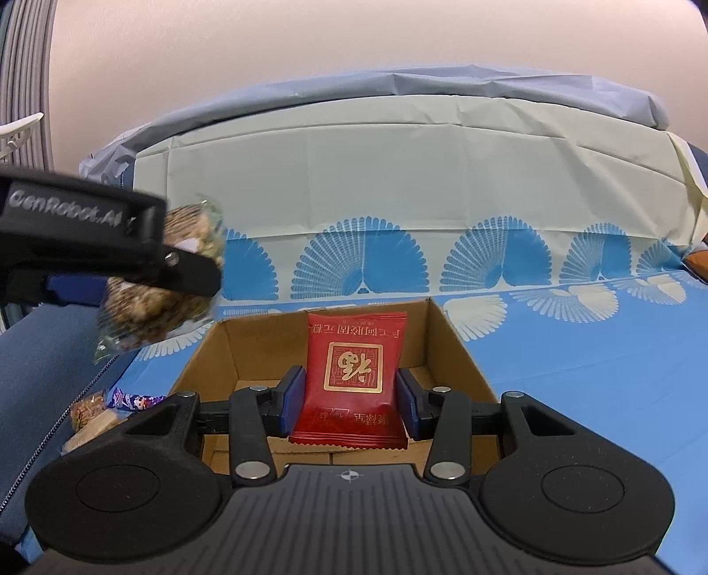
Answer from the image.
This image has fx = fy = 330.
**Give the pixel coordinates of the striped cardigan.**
The camera can't see the striped cardigan from here.

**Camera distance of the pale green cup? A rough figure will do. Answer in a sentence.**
I'd need a view that shows the pale green cup, and this one doesn't.

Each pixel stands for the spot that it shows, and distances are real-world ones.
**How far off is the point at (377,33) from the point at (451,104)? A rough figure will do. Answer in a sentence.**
distance from the point at (451,104) to the point at (377,33) is roughly 291 mm

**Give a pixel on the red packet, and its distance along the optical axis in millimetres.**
(354,376), 132 mm

